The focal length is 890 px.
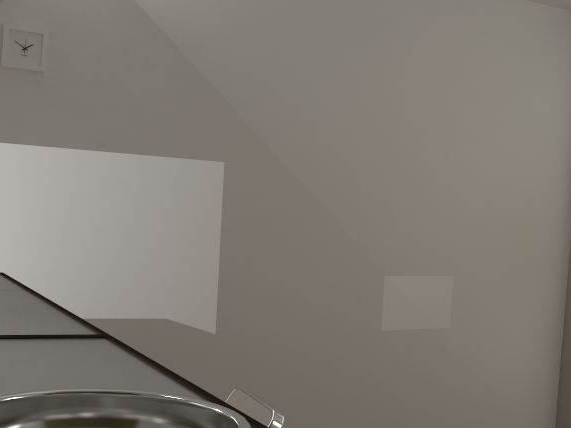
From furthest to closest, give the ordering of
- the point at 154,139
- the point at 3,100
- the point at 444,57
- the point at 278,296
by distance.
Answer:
the point at 444,57 > the point at 278,296 > the point at 154,139 > the point at 3,100

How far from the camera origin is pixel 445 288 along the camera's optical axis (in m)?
4.97

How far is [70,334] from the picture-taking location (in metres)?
2.08

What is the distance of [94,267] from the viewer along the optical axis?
13.4ft

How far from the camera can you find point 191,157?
426 centimetres

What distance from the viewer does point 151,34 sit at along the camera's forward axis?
13.6 feet

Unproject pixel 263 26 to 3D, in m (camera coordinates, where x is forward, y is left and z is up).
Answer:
(4.40, 0.11, 0.92)

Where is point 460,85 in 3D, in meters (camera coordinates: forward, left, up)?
(4.95, -0.98, 0.72)

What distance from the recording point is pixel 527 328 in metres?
5.26

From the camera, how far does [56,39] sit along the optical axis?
3957 mm

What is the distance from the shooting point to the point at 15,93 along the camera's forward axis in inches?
153

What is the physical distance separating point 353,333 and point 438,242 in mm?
724

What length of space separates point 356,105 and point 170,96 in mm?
1019

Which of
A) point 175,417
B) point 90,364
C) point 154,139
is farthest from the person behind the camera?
point 154,139

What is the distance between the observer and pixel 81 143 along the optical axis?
4027 mm

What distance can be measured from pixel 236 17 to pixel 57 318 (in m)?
2.37

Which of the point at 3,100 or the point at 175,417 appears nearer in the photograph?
the point at 175,417

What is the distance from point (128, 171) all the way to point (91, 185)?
0.60 ft

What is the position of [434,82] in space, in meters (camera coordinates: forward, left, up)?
(4.87, -0.82, 0.72)

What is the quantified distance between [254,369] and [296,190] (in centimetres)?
93

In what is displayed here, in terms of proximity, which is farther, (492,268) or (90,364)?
(492,268)

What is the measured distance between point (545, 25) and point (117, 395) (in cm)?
470

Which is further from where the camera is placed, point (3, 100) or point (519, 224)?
point (519, 224)
